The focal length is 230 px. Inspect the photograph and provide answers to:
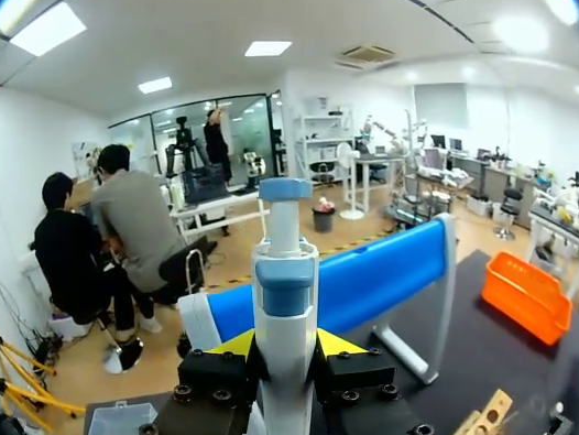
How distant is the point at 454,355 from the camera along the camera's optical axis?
30.4 cm

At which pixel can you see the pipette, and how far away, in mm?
[284,278], 74 mm

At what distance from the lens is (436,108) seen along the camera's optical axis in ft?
14.580

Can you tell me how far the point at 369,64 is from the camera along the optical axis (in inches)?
146.07

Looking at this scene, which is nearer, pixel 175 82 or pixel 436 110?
pixel 175 82

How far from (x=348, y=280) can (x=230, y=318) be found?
0.100 metres

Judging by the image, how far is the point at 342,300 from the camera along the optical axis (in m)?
0.184

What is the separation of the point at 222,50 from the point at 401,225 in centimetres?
349.6

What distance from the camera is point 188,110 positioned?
186.10 inches

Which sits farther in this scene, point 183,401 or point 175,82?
point 175,82

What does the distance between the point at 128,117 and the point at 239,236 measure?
420.4cm

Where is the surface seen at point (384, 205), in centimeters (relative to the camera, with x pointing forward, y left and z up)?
(337.6, -145.2, 20.9)

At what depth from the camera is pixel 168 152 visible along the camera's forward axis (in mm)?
2577

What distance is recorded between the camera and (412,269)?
0.704 feet

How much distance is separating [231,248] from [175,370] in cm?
158.0

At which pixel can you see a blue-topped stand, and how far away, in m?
(361, 282), 0.190 m

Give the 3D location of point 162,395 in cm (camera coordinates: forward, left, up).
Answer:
(27.8, 22.8, -31.0)

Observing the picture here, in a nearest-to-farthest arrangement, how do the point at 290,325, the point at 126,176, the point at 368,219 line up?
the point at 290,325
the point at 126,176
the point at 368,219

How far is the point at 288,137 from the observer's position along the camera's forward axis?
15.307 feet
